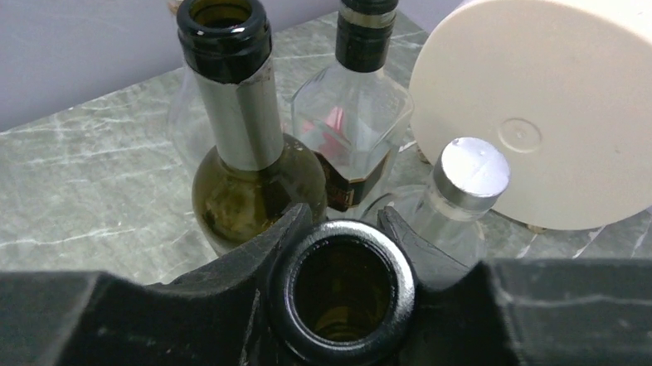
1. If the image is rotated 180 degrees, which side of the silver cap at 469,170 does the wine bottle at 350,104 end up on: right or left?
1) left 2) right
2
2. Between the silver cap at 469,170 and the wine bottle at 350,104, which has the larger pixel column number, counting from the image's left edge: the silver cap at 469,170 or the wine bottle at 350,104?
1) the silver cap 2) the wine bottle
1
